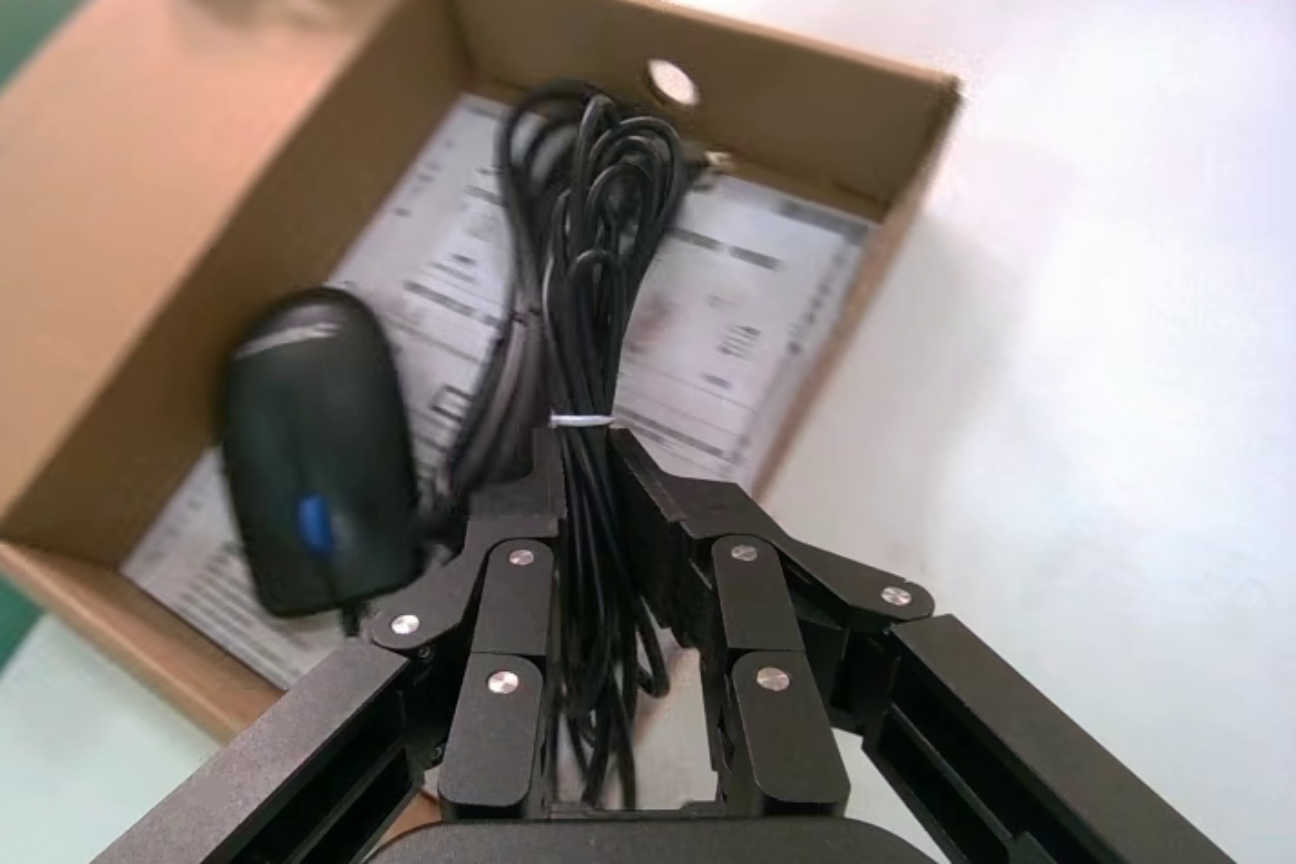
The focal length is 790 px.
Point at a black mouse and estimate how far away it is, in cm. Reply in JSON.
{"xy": [316, 436], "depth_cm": 23.6}
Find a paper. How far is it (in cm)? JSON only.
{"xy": [739, 305], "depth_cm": 25.4}
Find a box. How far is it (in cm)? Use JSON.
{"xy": [157, 191], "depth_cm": 25.3}
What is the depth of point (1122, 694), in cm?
19.5
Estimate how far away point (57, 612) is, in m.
0.206
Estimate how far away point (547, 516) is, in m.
0.129
